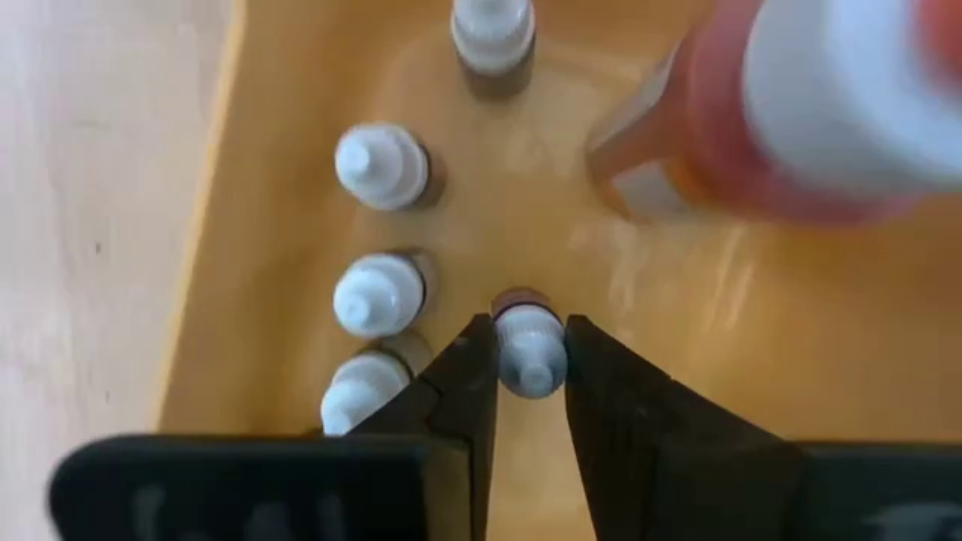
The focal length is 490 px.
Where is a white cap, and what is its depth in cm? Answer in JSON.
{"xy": [379, 155], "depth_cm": 9.6}
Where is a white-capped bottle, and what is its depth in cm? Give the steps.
Position in the image: (496, 35)
Opposite edges: (456, 49), (532, 49)
Apparent size = 532 - 456 = 76 px
True size ≈ 1.6 cm
Depth = focal length * true size / apparent size = 490 * 1.6 / 76 = 10.3 cm
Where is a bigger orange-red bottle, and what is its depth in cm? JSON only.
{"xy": [789, 122], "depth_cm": 4.7}
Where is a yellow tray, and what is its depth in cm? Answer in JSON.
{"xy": [800, 322], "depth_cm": 11.4}
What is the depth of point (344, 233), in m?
0.14
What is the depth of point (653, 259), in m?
0.14
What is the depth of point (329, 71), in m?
0.12
